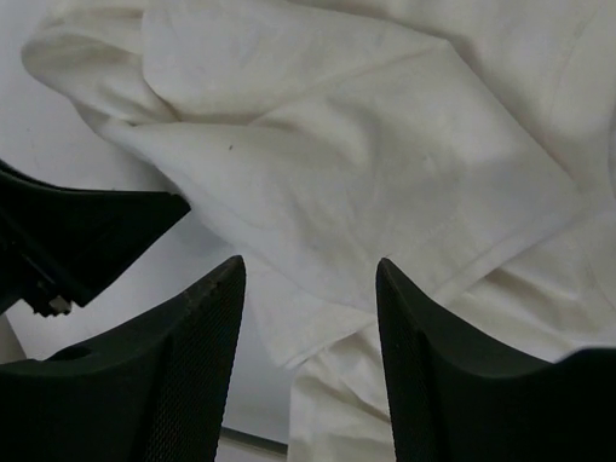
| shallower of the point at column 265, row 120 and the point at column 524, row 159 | the point at column 524, row 159 |
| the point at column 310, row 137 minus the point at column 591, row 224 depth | 2.9 cm |
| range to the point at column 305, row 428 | 31.1 cm |
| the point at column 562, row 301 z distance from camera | 20.5 cm |
